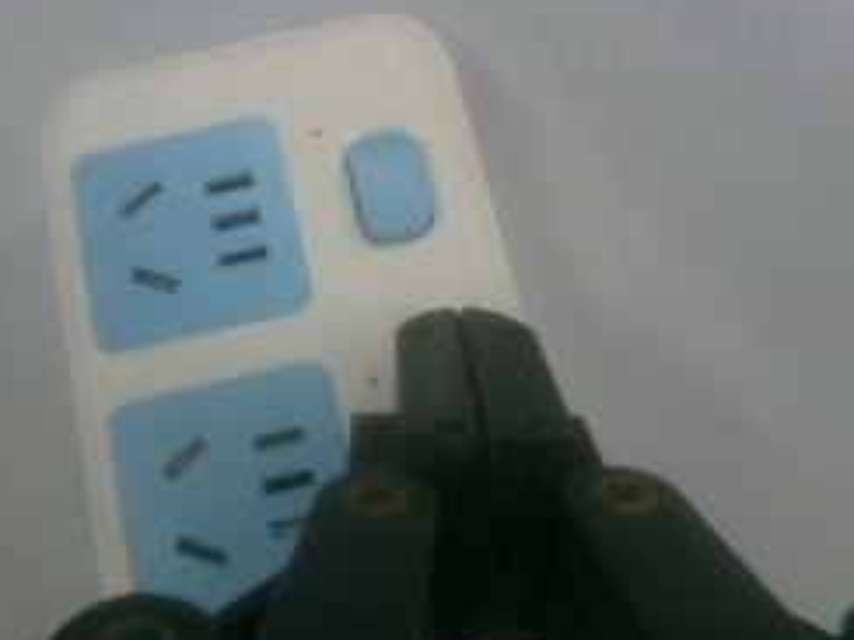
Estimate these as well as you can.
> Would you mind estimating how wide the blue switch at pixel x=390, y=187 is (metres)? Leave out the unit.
0.012
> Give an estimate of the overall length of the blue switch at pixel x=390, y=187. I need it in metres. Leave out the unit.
0.017
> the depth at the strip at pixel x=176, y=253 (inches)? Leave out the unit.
4.7
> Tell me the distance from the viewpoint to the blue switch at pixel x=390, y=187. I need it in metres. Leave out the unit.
0.120
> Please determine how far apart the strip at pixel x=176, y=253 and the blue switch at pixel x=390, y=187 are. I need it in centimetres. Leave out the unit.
3.5
